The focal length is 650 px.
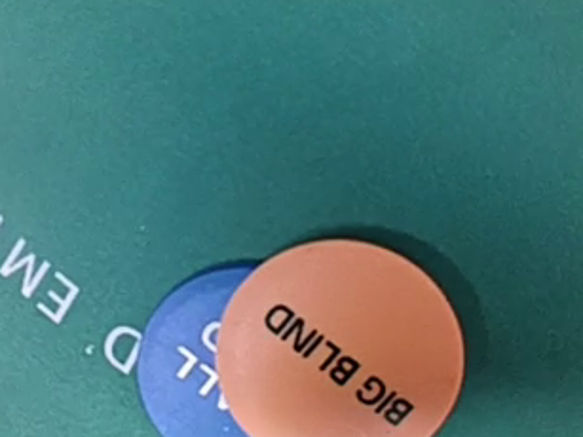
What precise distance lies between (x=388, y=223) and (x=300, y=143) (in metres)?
0.02

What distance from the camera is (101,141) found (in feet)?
0.43

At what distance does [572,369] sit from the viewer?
12.6cm

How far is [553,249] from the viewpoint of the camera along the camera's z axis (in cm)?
12.4

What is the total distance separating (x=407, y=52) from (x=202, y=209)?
0.05 metres

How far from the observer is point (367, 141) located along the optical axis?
125mm

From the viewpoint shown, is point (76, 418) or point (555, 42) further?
point (76, 418)

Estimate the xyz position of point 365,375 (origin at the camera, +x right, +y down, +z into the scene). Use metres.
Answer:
(0.014, 0.031, 0.123)

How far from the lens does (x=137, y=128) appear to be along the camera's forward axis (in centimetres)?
12.9

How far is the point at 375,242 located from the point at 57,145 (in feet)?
0.23

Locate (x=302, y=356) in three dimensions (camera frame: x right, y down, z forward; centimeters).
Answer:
(0.2, 2.7, 12.3)

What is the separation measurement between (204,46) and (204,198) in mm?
30

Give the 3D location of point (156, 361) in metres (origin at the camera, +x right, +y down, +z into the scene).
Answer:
(-0.029, 0.030, 0.132)

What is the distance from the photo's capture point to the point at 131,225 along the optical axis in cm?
13.2

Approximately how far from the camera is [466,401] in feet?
0.42

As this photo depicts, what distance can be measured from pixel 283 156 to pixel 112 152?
0.04m

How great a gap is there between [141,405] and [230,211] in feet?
0.16

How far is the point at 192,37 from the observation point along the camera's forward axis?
12.5cm

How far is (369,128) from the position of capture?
0.407ft
